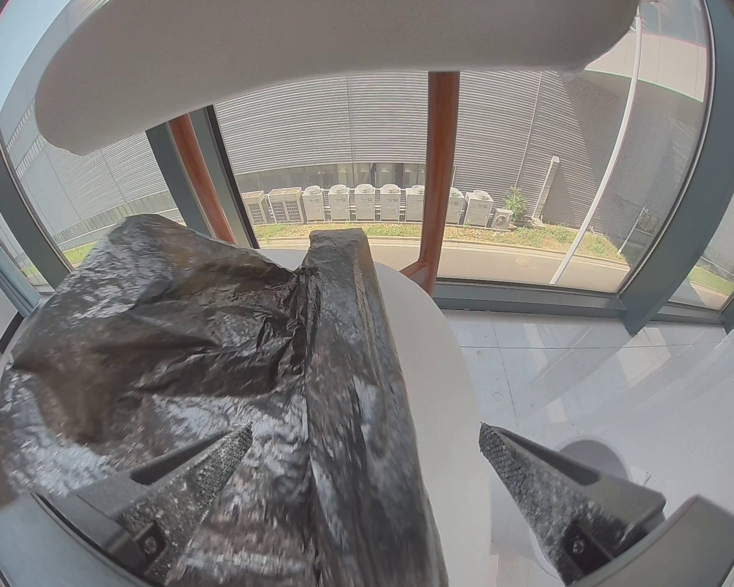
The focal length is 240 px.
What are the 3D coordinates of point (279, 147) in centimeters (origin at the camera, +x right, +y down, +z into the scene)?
(-21.1, -36.5, 52.7)

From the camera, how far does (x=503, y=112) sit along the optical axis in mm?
431

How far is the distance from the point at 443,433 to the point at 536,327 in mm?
769

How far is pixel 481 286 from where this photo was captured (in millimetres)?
765

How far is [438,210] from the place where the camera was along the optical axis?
26.9 centimetres

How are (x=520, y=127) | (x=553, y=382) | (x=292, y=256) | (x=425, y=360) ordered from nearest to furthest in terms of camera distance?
(x=425, y=360) → (x=292, y=256) → (x=520, y=127) → (x=553, y=382)

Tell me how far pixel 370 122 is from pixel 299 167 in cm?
20.6

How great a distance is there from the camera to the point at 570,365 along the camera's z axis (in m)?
0.596

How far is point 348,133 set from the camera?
19.97 inches

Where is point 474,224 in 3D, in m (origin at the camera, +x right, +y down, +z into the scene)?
(0.306, -0.200, 0.650)

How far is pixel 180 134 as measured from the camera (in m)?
0.208

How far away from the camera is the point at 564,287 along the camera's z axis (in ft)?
2.489

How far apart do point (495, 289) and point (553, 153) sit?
0.448 meters

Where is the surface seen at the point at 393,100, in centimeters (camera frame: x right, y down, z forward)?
(6.1, -42.2, 44.8)

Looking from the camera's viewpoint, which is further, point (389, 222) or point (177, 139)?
point (389, 222)

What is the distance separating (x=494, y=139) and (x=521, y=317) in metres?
0.554

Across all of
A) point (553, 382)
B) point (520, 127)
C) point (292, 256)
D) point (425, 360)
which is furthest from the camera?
point (553, 382)

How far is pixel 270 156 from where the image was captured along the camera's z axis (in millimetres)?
543

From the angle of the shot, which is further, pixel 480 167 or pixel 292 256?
pixel 480 167

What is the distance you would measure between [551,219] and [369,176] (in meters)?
0.544

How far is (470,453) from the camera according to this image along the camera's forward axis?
132 millimetres

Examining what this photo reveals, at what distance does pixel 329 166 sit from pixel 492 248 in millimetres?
529

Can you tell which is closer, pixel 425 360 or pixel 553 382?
pixel 425 360
